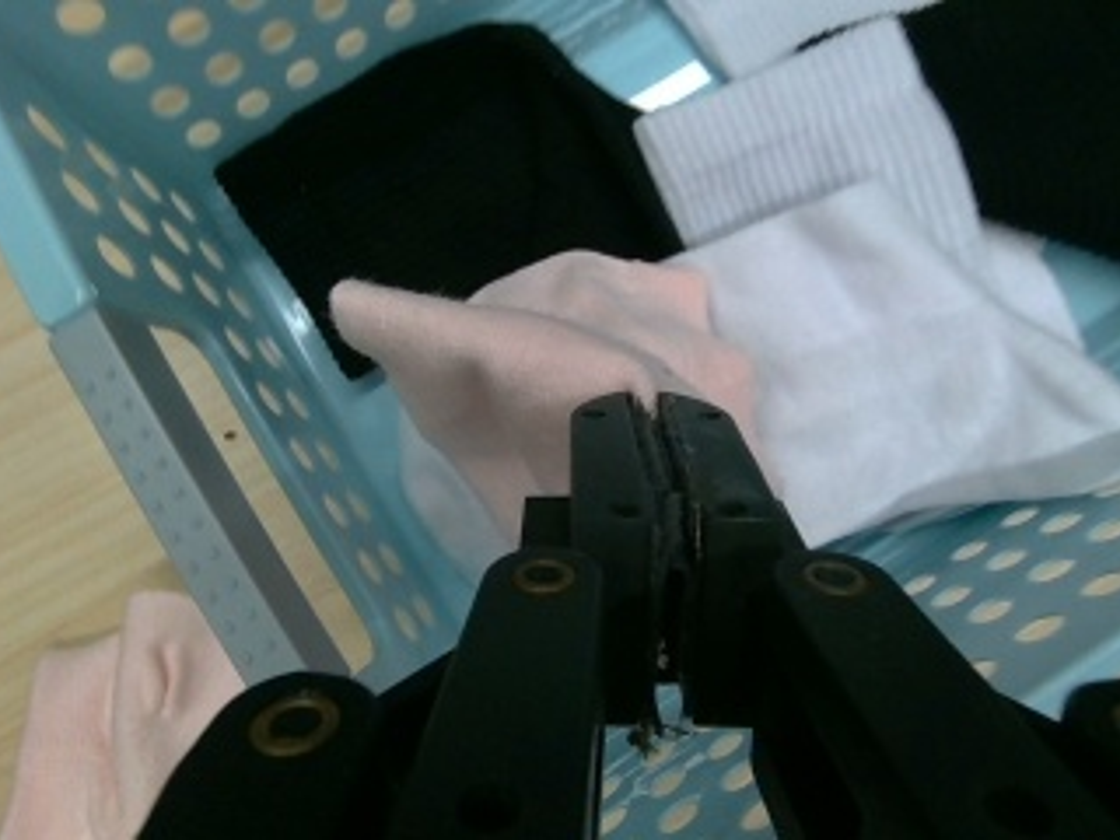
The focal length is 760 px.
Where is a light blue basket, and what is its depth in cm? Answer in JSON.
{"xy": [92, 96], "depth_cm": 16.5}
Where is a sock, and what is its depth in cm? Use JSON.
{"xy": [453, 169], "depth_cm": 20.8}
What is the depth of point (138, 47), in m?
0.164
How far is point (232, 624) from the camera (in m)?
0.126
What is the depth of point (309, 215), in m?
0.205
